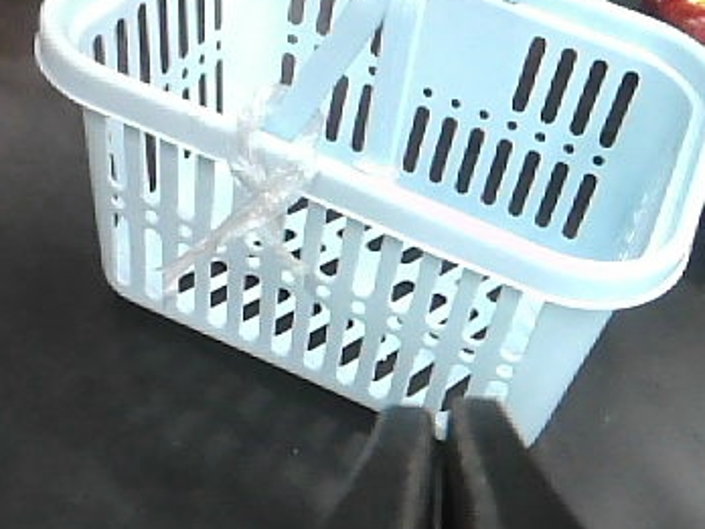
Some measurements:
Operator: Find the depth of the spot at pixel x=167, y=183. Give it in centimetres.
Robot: 41.3 cm
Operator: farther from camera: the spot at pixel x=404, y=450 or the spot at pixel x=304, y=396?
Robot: The spot at pixel x=304, y=396
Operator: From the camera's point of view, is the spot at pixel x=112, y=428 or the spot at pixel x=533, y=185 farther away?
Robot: The spot at pixel x=533, y=185
